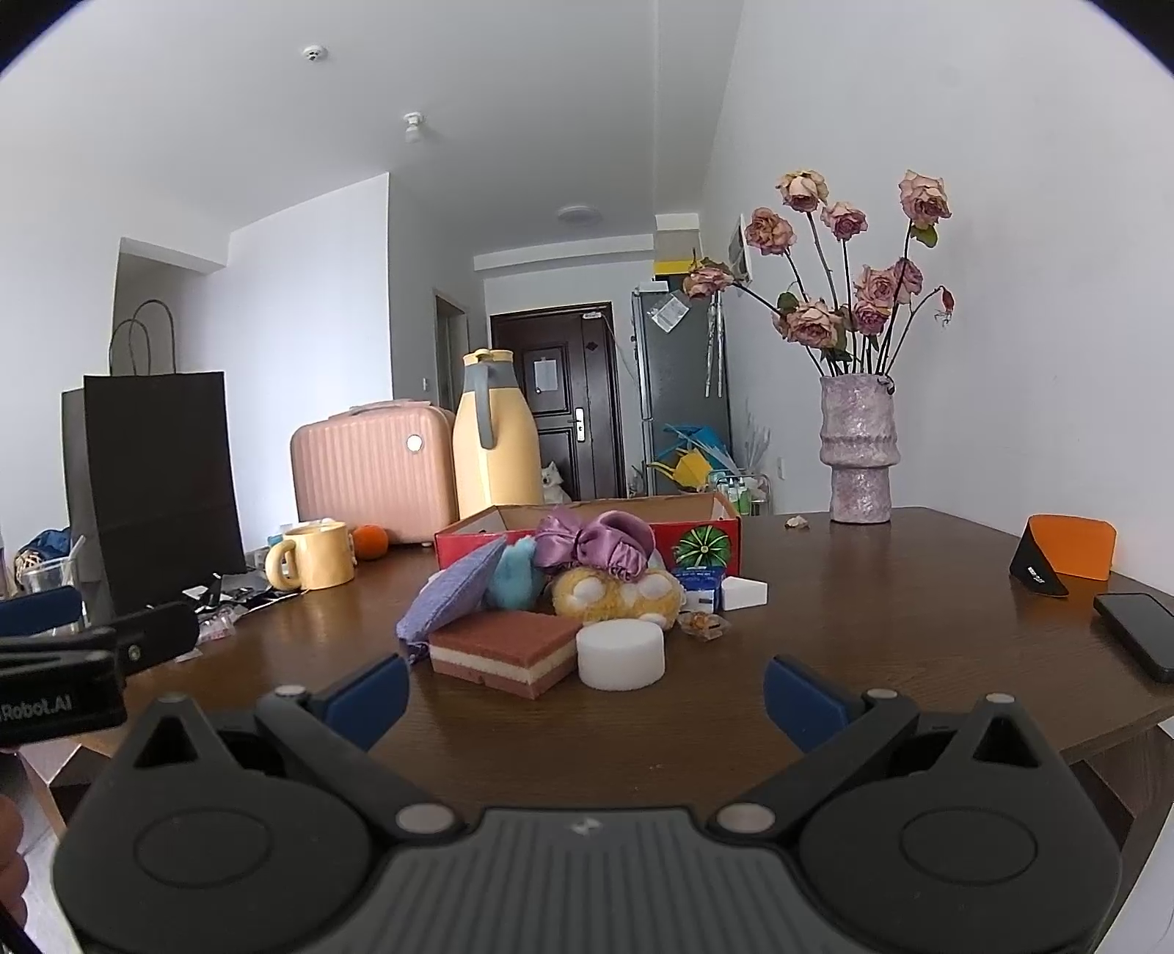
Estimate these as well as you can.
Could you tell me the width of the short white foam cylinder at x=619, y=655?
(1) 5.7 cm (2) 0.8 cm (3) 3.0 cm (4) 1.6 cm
1
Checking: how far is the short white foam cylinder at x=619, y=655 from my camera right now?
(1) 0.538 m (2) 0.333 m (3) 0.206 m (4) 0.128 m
2
